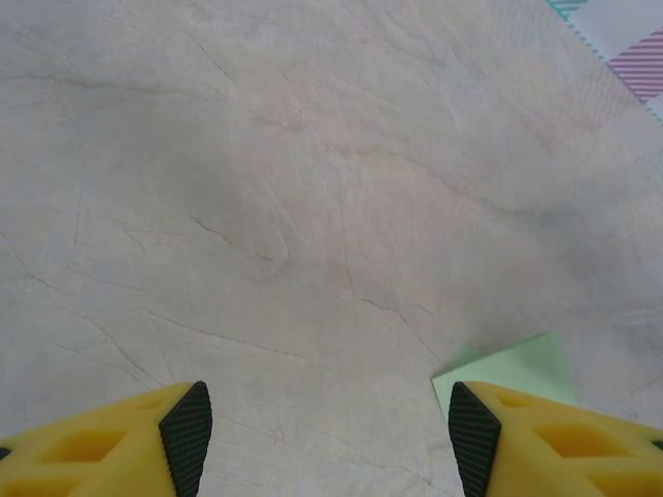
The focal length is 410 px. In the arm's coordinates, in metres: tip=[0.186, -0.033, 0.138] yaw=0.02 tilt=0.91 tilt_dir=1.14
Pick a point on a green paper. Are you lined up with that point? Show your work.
Green paper: pixel (530, 367)
Spot straight below the gripper: (202, 397)
Error right in the picture ≈ 0.241 m
Error up in the picture ≈ 0.017 m
Picture right, in the arm's axes = (cos(yaw), sin(yaw)) = (cos(0.02), sin(0.02)) = (1.000, 0.020)
Picture up, in the arm's axes = (-sin(yaw), cos(yaw)) = (-0.020, 1.000)
Move = error right × picture right + error up × picture up = 0.241 × (1.000, 0.020) + 0.017 × (-0.020, 1.000) = (0.241, 0.022) m
Goal = tip + move = (0.186, -0.033) + (0.241, 0.022) = (0.427, -0.011) m
Length of the move = √(0.241² + 0.022²) = 0.242 m
Lined up (within 0.02 m)? 0.242 ≥ 0.02, so no
